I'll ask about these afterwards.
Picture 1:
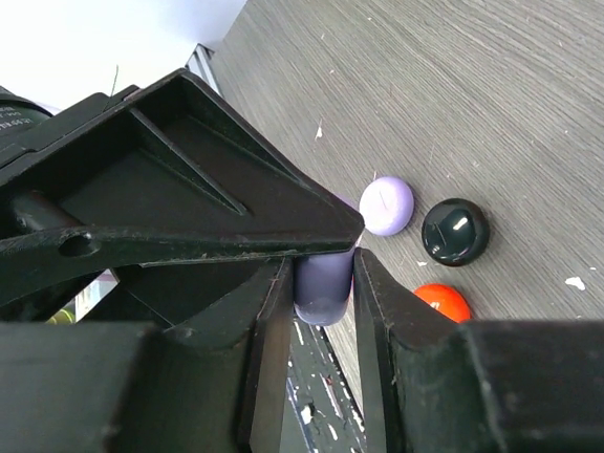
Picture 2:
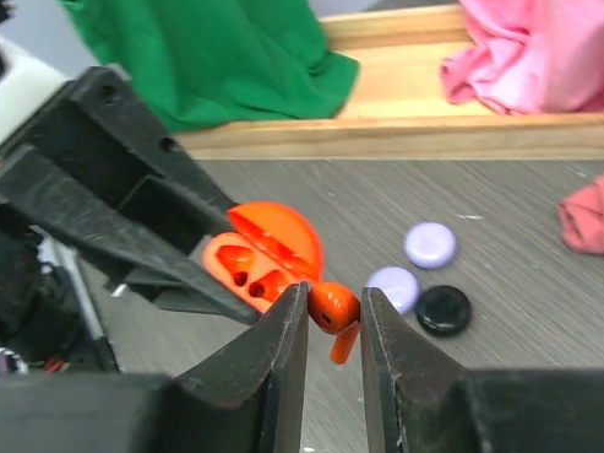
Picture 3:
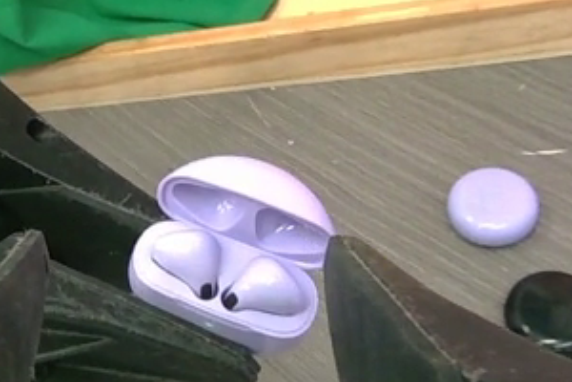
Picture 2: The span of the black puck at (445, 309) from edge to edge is 48mm.
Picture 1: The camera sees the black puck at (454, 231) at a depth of 282mm.
